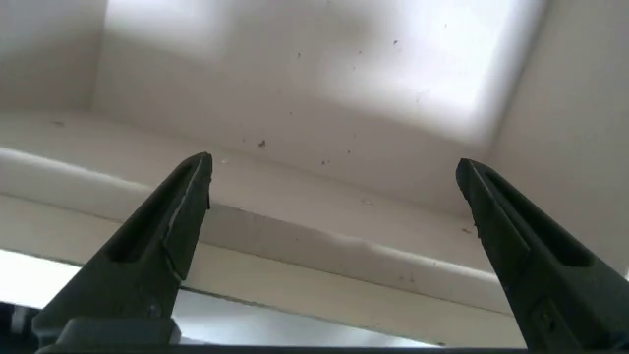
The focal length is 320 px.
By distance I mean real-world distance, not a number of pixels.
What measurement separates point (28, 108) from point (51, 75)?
2.6cm

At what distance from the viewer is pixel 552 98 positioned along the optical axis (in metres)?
0.22

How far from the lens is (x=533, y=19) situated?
0.823 ft

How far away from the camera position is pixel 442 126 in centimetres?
27.2

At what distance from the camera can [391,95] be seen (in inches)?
10.45

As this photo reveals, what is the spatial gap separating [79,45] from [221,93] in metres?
0.10

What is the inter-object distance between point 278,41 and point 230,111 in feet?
0.22

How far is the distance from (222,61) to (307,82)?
68 mm

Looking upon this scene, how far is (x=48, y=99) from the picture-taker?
0.20 m

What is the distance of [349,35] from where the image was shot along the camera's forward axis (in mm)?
256

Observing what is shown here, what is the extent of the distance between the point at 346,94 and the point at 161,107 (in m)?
0.15

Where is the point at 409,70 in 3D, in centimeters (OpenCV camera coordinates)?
(7.9, -8.7, 26.3)

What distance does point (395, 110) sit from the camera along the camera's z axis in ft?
0.88

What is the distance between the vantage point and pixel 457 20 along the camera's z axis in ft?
0.84

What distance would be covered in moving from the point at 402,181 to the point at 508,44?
5.47 inches

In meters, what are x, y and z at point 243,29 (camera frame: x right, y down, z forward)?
(-0.054, -0.114, 0.249)

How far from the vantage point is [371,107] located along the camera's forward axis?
0.873ft

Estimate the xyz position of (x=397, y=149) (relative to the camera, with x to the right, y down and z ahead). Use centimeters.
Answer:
(7.2, -2.2, 27.3)
